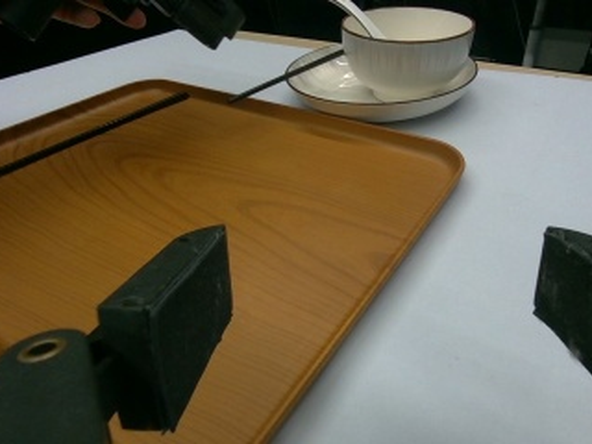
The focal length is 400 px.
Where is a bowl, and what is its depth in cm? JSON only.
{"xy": [406, 65], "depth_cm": 32.1}
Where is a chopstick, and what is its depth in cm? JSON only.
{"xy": [320, 60], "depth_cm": 40.5}
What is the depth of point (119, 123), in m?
0.377
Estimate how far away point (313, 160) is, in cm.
31.1
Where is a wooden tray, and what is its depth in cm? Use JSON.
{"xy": [324, 187], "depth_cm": 27.9}
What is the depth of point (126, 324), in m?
0.063
